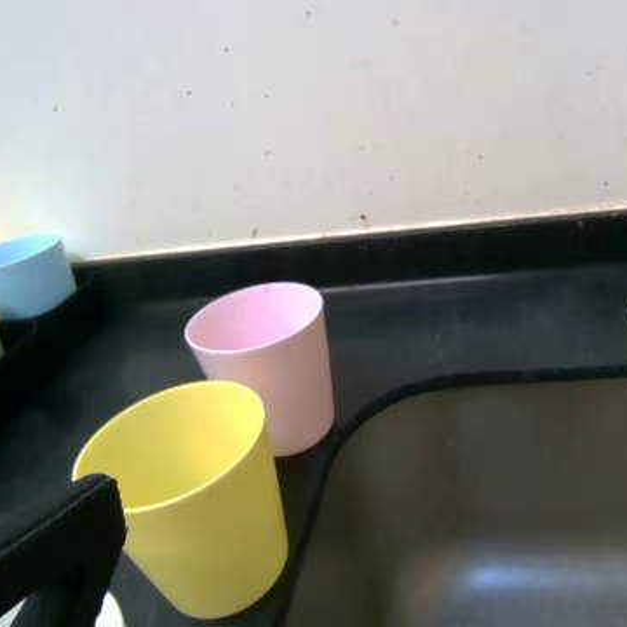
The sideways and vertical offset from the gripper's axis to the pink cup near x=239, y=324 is 0.099 m left and 0.089 m down.
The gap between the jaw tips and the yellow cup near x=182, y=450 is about 0.202 m.
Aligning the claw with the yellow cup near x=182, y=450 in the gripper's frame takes 0.105 m left and 0.106 m down.
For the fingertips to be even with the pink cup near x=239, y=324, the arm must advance 0.228 m.
